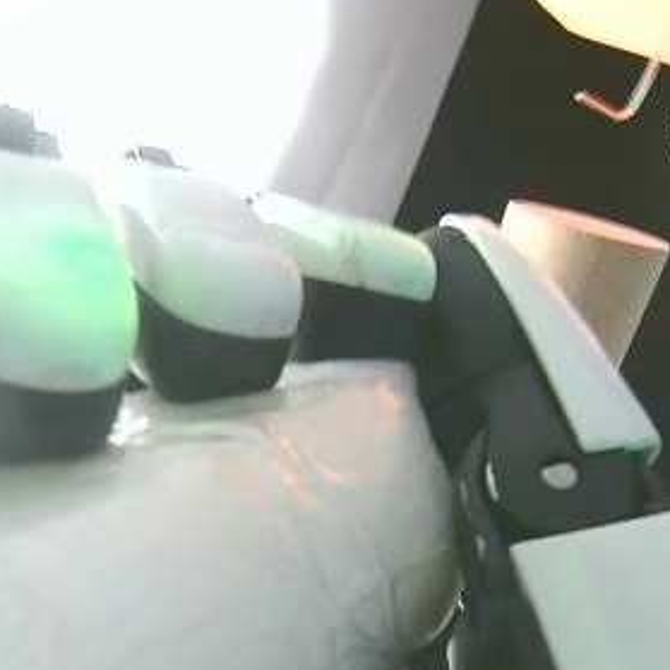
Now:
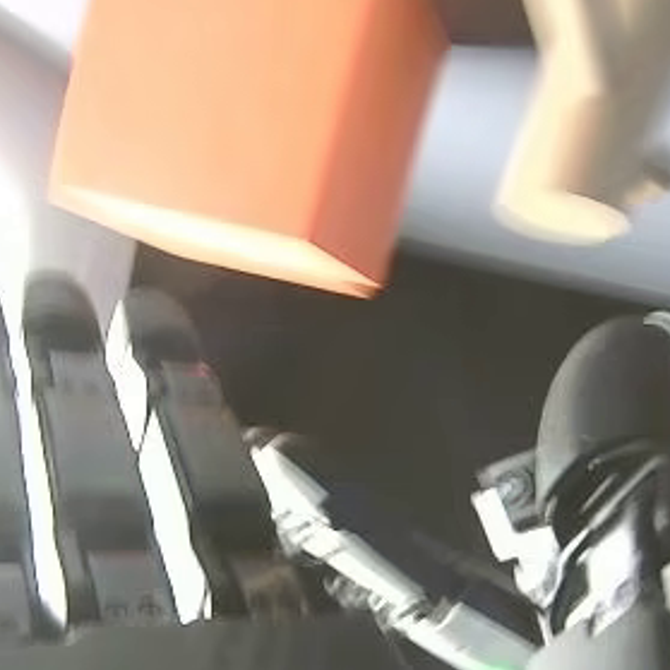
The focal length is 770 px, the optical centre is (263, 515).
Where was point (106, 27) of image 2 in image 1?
out of view
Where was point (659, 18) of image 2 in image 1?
out of view
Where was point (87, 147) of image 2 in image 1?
out of view
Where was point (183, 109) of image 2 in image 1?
out of view
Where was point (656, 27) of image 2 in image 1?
out of view
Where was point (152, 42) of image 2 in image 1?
out of view
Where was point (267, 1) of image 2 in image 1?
out of view
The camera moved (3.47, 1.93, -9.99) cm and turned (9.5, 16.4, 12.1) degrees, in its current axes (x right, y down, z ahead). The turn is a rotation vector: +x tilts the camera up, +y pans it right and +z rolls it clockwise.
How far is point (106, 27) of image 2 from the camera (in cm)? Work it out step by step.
Same point in image 1: out of view, so can't triangulate
Depth: about 25.1 cm
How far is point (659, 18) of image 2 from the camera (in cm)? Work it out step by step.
Same point in image 1: out of view, so can't triangulate
Depth: about 20.9 cm
